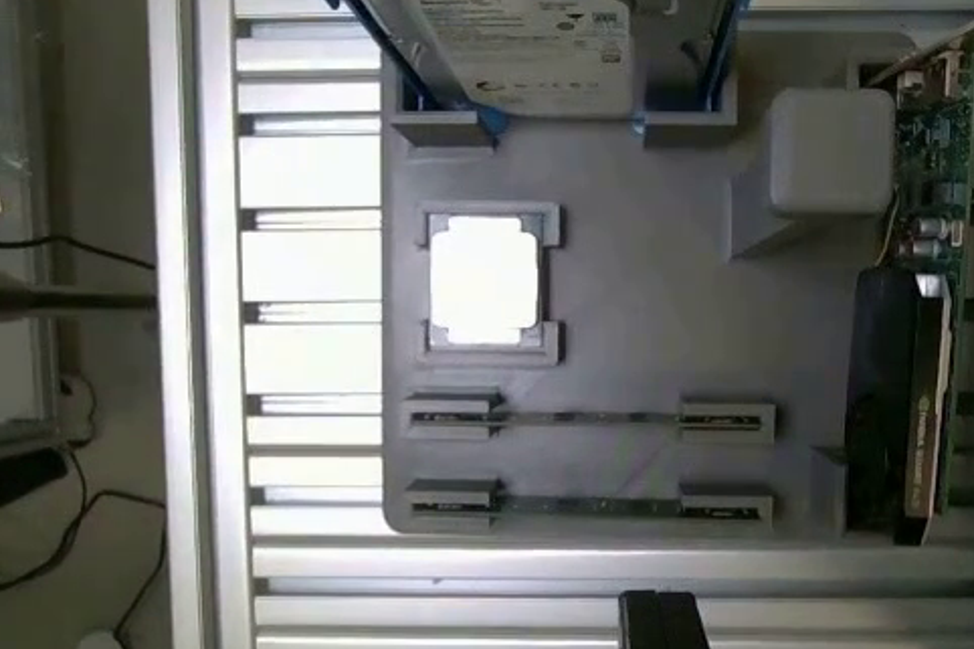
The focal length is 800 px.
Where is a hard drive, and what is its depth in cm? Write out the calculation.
Pixel: (548, 13)
Opposite edges: (374, 16), (726, 16)
Size in the image = 726 − 374 = 352 px
True size ≈ 9.8 cm
Distance = focal length × true size / size in the image = 800 × 9.8 / 352 = 22.3 cm
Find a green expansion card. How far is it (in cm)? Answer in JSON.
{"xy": [922, 284], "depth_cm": 25.6}
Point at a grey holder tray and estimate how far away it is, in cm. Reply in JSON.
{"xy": [619, 316], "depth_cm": 32.6}
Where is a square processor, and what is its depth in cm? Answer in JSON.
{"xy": [488, 275], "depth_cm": 31.4}
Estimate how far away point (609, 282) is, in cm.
32.5
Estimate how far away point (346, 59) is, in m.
0.333
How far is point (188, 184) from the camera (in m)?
0.339
